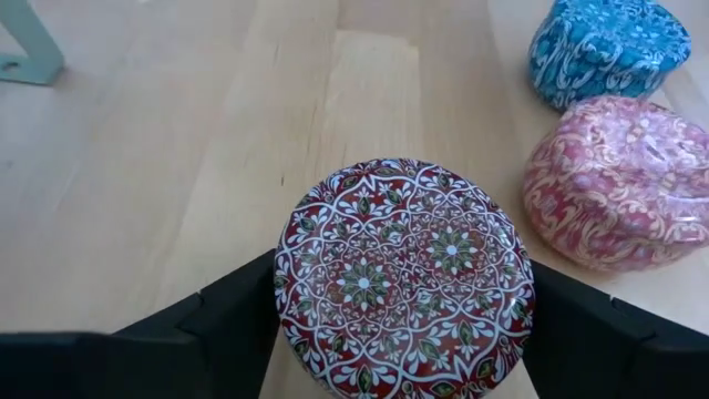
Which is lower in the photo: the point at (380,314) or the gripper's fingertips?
the point at (380,314)

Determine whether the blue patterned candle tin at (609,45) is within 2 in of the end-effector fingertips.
no

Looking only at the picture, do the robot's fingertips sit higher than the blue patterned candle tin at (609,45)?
no

